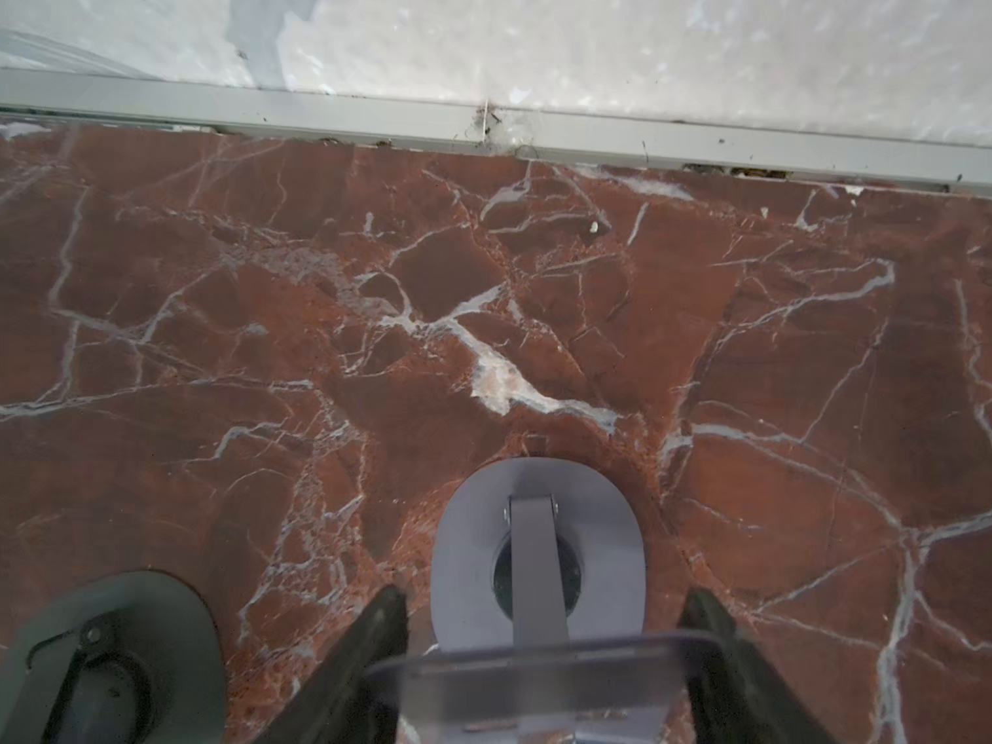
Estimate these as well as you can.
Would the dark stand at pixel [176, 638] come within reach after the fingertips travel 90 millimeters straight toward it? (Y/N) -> N.
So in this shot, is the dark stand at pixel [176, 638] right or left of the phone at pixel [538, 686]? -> left
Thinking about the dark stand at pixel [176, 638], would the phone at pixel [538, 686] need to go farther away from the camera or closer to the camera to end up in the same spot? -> farther
